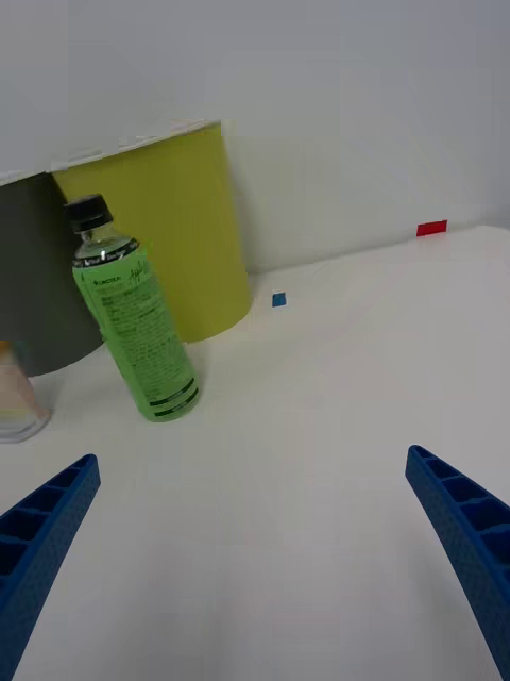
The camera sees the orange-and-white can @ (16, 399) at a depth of 414 millimeters.
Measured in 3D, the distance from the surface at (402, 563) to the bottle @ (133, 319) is 257 millimeters.
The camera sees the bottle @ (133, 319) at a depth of 343 millimeters.
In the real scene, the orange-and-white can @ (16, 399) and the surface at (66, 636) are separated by 240 millimeters, point to point.
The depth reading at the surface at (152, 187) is 409 millimeters.
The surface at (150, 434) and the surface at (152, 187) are 239 millimeters apart.
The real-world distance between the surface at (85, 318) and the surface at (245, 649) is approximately 449 millimeters.
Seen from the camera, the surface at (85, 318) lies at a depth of 558 millimeters.
